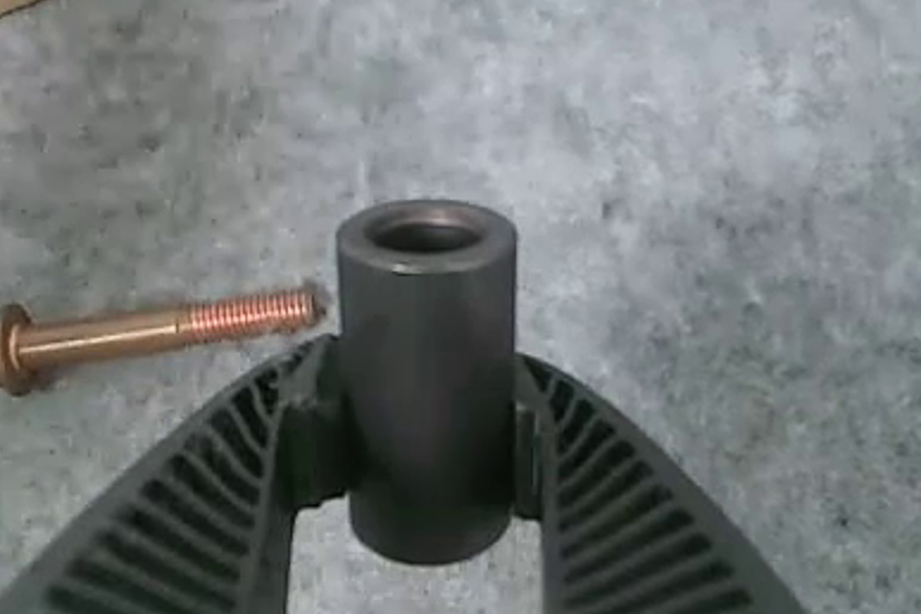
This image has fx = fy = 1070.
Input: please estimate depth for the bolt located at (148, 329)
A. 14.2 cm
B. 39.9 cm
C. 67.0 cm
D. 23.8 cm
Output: D
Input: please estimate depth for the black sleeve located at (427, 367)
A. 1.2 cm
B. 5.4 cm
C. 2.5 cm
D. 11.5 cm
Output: D
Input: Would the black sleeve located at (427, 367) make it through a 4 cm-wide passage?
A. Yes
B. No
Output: A
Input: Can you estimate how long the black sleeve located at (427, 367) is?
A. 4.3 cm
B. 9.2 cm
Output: A
